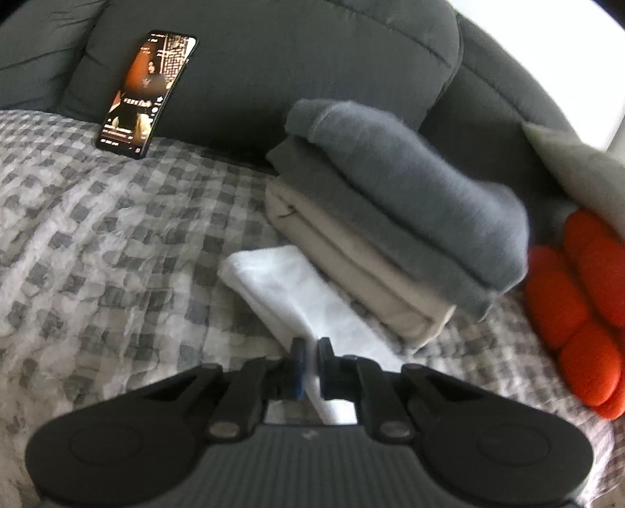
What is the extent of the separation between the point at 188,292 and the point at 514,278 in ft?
0.720

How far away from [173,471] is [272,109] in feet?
1.202

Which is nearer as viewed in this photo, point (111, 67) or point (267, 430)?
point (267, 430)

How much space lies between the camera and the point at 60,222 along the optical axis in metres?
0.166

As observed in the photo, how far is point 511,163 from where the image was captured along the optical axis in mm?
407

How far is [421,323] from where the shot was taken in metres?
0.217

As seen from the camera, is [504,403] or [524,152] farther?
[524,152]

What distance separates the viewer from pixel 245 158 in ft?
1.145

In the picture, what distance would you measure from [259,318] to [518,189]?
51.3cm

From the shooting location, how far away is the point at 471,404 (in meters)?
0.067

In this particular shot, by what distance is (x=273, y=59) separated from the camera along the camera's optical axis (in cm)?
28.5

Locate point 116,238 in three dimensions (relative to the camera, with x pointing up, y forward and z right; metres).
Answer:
(0.029, 0.189, -0.148)

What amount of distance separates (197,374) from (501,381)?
10.33 inches

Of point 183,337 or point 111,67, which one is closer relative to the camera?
point 183,337

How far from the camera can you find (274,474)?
1.90 inches

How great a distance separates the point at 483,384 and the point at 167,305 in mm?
264

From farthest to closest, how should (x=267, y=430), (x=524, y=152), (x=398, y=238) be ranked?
(x=524, y=152)
(x=398, y=238)
(x=267, y=430)

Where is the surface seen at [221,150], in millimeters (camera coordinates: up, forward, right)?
(162, 340, -112)

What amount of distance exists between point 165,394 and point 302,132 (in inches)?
7.58

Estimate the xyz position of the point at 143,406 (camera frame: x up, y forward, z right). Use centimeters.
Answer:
(-3.6, 6.5, -4.5)

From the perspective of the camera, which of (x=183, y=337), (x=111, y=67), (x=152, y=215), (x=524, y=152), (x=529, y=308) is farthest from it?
(x=524, y=152)

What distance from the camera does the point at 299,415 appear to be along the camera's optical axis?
15.0 cm

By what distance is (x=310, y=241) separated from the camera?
9.83 inches
